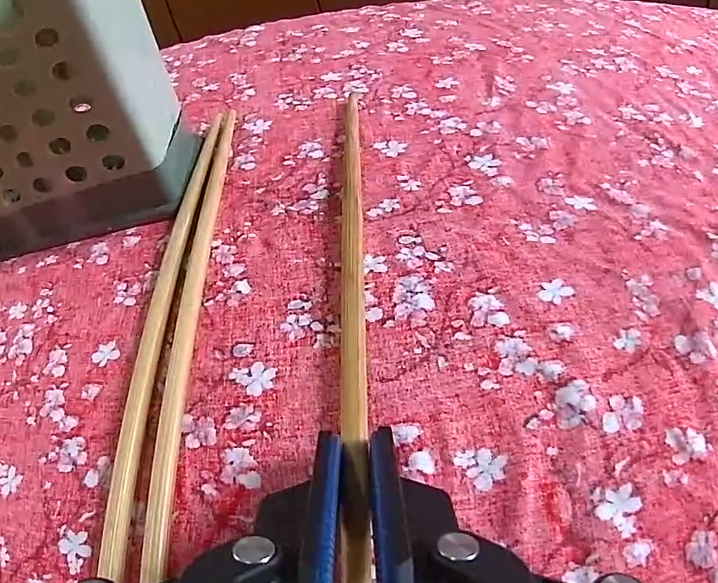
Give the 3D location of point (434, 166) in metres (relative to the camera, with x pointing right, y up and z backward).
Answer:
(0.030, 0.049, -0.203)

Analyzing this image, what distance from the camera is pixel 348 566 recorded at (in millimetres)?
111

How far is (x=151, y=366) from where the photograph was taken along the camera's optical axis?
156mm

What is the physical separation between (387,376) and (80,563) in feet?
0.350

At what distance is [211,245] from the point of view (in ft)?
0.616

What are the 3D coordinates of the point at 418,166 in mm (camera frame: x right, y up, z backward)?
(24, 50, -204)

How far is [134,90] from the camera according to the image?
0.172 meters

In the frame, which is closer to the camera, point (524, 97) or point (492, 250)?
point (492, 250)

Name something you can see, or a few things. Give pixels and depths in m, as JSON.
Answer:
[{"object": "perforated grey utensil holder", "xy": [15, 102], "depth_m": 0.156}]

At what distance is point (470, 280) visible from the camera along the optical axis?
0.164 m

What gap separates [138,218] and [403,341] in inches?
4.97

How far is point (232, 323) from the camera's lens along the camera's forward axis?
0.548ft

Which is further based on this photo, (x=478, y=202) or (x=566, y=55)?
(x=566, y=55)

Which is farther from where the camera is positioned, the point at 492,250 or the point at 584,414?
the point at 492,250

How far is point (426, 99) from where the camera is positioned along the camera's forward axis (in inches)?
9.29

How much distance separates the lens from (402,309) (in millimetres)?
161

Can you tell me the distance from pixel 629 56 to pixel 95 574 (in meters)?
0.338

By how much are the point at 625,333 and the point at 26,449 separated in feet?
0.646
